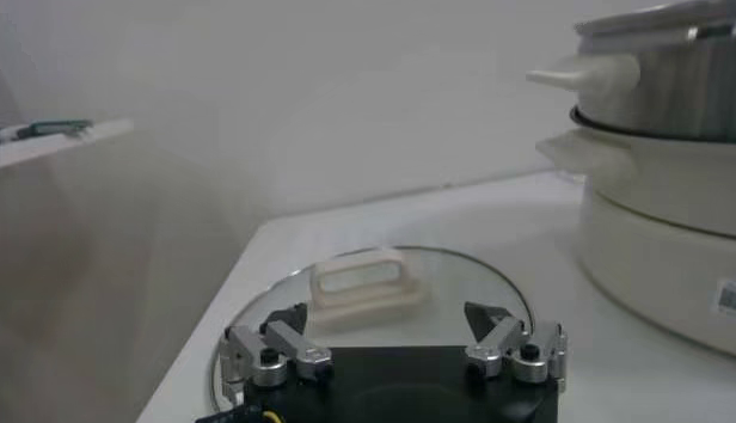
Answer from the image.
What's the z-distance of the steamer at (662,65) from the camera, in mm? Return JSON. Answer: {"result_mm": 228}
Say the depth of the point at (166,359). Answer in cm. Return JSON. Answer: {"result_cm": 77.2}
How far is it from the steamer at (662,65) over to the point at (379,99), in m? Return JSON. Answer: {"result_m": 0.424}
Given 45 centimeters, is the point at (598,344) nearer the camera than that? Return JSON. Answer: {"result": true}
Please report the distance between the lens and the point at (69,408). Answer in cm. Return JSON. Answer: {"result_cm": 80.5}
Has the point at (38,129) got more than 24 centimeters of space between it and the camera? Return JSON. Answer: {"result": true}
